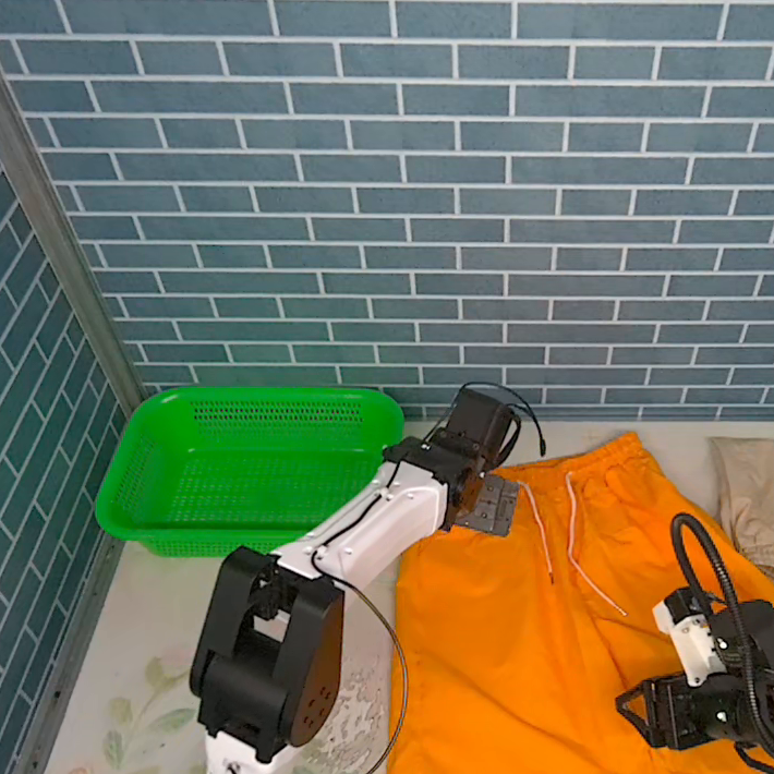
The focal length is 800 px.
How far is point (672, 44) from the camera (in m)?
0.859
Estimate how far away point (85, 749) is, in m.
0.927
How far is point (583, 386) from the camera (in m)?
1.232
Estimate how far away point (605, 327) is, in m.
1.149
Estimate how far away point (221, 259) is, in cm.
106.6
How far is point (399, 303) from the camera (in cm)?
111.9
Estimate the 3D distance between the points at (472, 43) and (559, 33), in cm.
9.3
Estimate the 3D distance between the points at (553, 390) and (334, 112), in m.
0.510
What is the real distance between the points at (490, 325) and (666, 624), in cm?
54.4
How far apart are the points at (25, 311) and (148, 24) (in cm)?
36.6
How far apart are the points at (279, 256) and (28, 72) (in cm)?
32.6
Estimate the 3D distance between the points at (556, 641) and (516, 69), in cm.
66.2
